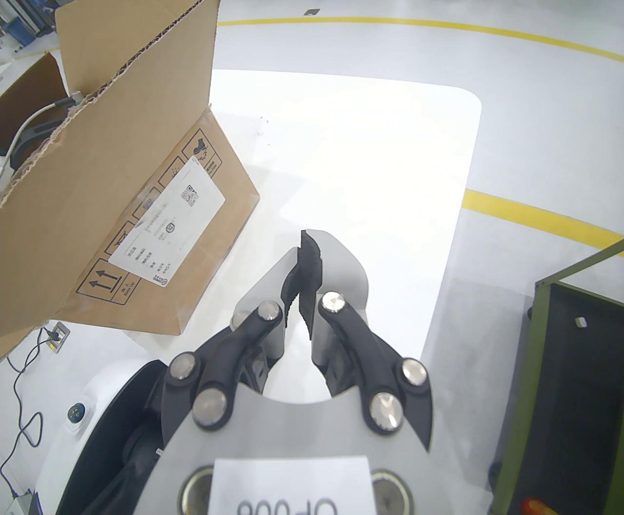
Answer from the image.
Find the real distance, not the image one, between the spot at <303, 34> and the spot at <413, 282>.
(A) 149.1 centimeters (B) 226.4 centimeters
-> (B)
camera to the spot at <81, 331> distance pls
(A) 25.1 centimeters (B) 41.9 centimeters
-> (B)
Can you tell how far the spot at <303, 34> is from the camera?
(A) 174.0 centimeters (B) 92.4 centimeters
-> (A)
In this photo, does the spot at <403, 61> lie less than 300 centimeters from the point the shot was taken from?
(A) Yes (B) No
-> (A)
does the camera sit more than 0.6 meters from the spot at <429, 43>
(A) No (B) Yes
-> (B)
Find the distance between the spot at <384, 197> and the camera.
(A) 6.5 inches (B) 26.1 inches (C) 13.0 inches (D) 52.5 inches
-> (C)
